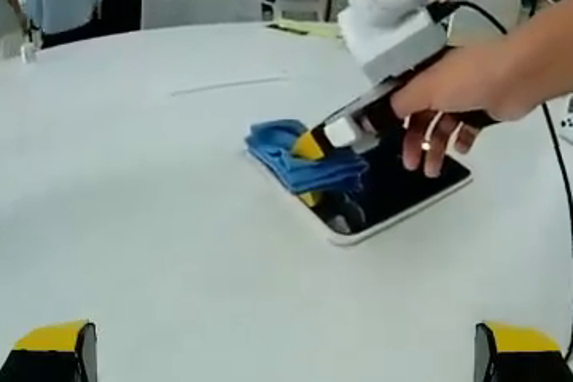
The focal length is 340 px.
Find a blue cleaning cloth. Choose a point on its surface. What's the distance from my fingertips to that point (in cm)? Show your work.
Where the fingertips would meet: at (268, 309), depth ~ 12.4 cm
Blue cleaning cloth: at (272, 139), depth ~ 35.3 cm
Ahead = object depth - fingertip depth = 35.3 - 12.4 = 22.9 cm
Right of the fingertips ~ 0.0 cm
Down from the fingertips ~ -9.3 cm
Distance = sqrt(ahead**2 + right**2 + down**2) = sqrt(22.9**2 + 0.0**2 + (-9.3)**2) = 24.7 cm
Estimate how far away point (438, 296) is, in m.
0.227
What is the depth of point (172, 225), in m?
0.271
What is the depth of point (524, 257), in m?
0.262
